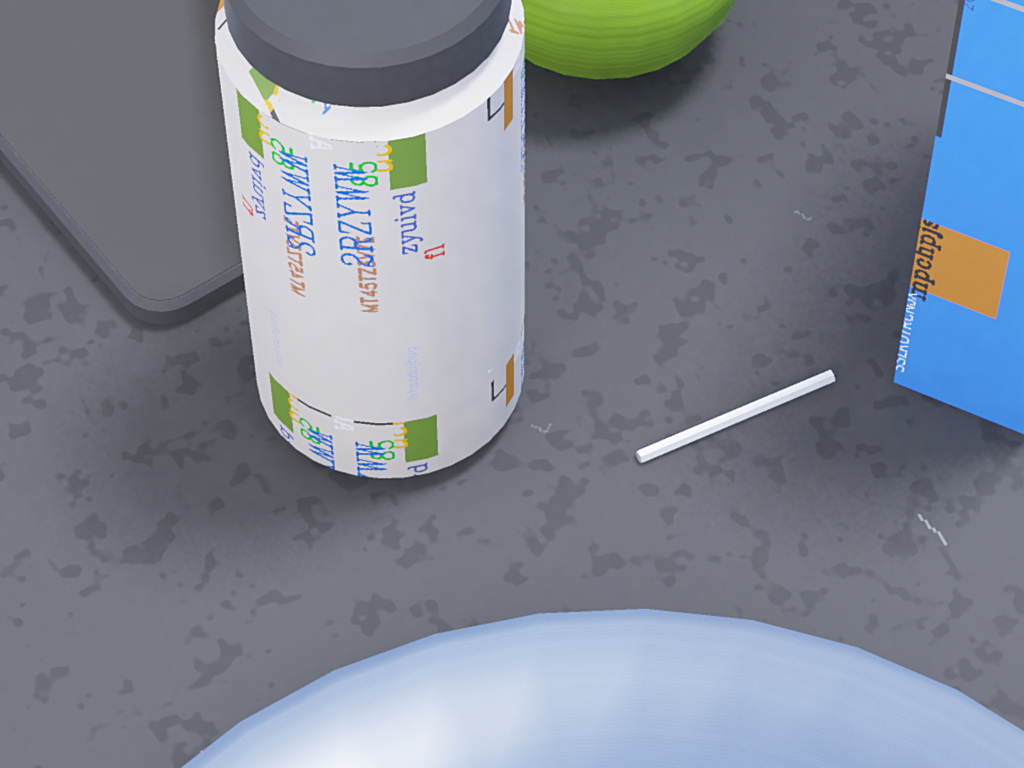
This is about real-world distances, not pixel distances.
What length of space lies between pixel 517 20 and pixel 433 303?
0.06 m

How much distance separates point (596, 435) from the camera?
674 millimetres

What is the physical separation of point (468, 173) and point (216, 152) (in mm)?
140

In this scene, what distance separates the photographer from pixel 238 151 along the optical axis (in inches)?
23.40

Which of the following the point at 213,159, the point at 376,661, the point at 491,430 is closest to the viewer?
the point at 376,661

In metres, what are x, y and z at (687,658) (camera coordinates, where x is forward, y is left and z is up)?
(0.620, -0.036, -0.056)

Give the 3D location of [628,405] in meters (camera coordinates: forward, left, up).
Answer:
(0.678, -0.026, -0.005)

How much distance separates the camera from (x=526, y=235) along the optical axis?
0.71m

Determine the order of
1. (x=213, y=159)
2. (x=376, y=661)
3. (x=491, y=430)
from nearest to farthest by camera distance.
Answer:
(x=376, y=661) < (x=491, y=430) < (x=213, y=159)

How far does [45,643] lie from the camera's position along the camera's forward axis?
642 mm

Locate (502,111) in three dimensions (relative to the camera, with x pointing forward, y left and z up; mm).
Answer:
(583, 2, 53)

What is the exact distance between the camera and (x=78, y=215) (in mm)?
700

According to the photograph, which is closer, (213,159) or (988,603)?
(988,603)

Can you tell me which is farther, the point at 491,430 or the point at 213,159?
the point at 213,159

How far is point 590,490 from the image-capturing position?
2.181 ft

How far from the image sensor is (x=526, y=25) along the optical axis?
702mm

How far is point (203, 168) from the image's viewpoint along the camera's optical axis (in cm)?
70.9

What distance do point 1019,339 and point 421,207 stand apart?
143 mm

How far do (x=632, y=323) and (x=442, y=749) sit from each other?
126mm

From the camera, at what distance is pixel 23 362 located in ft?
2.25

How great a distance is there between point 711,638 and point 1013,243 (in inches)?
4.06

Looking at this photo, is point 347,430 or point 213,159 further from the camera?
point 213,159

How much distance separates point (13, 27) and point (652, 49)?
158mm
